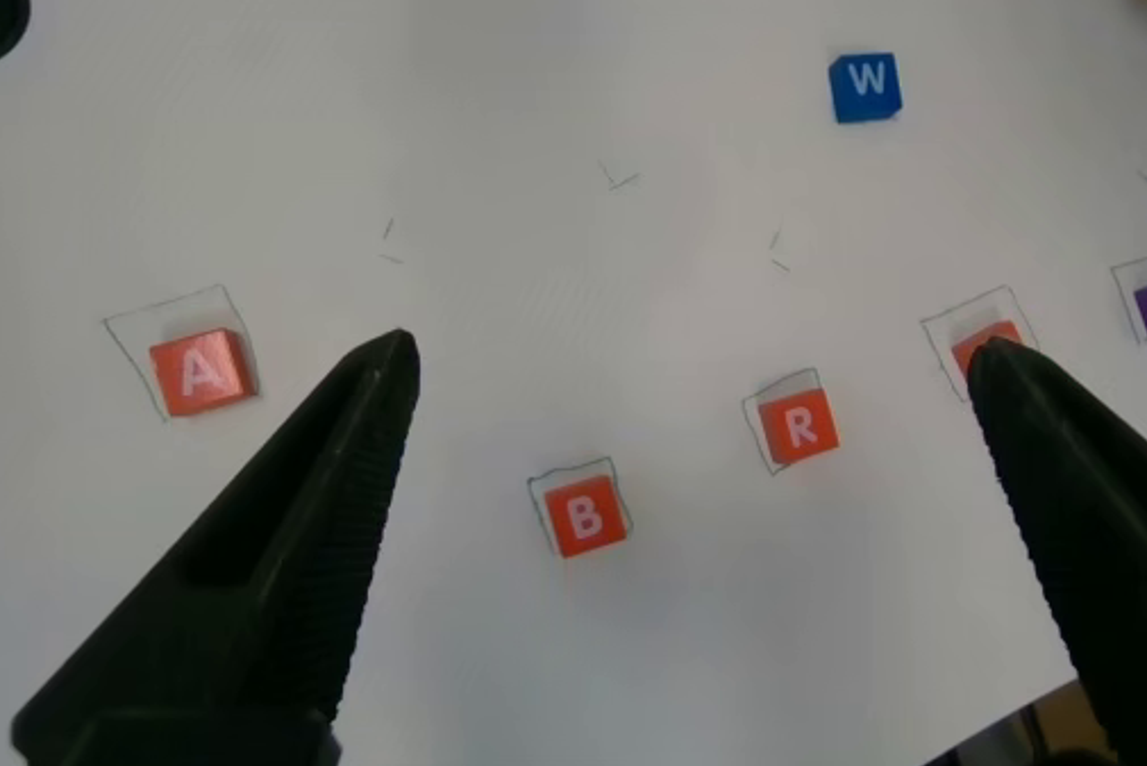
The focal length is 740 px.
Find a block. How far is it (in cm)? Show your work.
Location: (203, 376)
Opposite edges: (193, 337), (212, 407)
Span in pixels = √((212 - 193)² + (407 - 337)²) = 73 px
True span ≈ 3.0 cm
Depth = focal length · true span / span in pixels = 740 · 3.0 / 73 = 30.4 cm
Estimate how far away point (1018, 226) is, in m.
0.39
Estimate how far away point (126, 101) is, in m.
0.31
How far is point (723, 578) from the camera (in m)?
0.35
